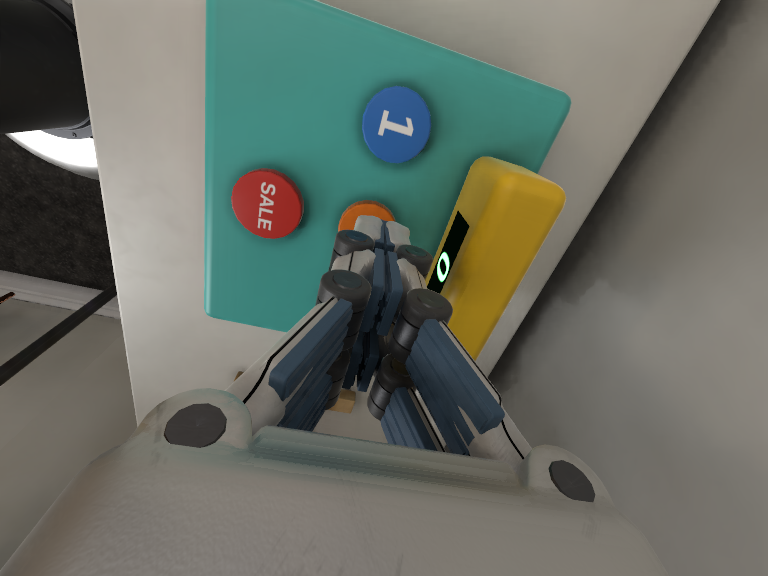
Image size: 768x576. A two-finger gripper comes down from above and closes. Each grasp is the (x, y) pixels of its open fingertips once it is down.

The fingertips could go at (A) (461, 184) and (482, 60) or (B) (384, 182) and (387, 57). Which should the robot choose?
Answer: B

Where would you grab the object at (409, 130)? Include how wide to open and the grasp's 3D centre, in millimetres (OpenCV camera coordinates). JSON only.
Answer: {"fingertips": [[353, 160], [442, 87]], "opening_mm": 58, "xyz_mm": [6, -86, 172]}

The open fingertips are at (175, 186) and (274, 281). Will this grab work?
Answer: No

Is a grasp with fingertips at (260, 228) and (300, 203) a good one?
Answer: No

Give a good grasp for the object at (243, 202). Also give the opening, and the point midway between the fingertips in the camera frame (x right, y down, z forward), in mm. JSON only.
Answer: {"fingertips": [[225, 161], [309, 239]], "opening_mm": 62, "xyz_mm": [-67, -50, 192]}

